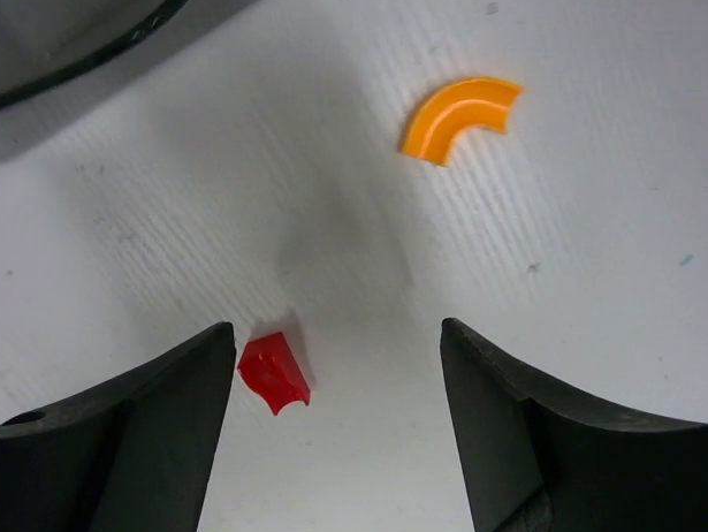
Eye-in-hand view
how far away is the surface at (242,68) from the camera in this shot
approximately 15.2 centimeters
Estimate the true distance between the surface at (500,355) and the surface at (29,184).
approximately 17.1 centimeters
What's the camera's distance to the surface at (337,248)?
approximately 17.4 centimeters
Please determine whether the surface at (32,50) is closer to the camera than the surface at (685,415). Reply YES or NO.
YES
